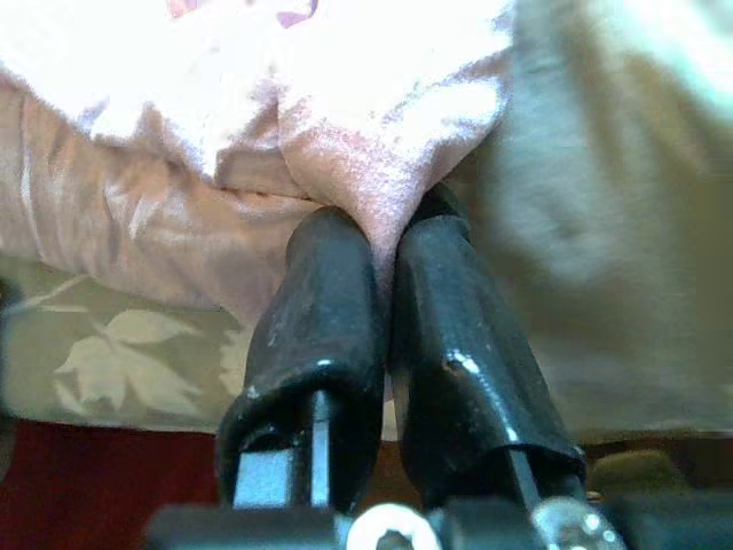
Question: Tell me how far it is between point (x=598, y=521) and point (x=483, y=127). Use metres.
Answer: Around 0.06 m

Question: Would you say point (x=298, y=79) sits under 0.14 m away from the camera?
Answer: Yes

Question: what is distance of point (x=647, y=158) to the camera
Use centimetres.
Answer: Around 9 cm

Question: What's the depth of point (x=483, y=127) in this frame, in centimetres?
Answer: Around 8 cm

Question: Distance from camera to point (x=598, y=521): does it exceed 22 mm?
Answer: Yes

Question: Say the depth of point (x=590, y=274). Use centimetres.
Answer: Around 10 cm

